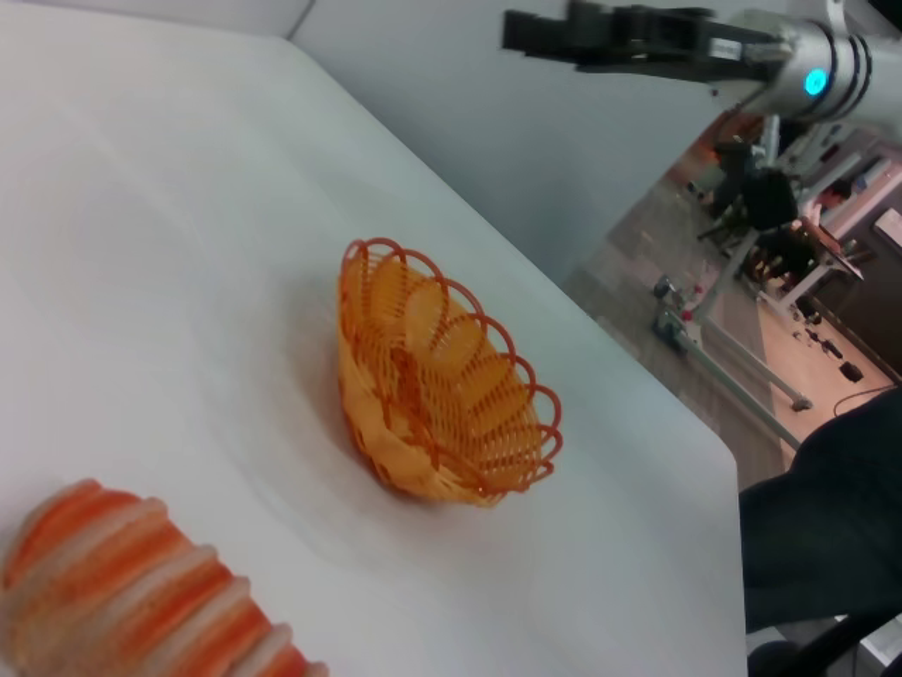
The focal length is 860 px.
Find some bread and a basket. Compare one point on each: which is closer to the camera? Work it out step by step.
Bread: pixel (110, 595), depth ≈ 21.4 cm
Basket: pixel (440, 402), depth ≈ 44.2 cm
Depths: 21.4 < 44.2
Closer to the camera: bread
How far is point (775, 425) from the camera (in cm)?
303.4
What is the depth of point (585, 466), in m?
0.541
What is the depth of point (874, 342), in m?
4.600
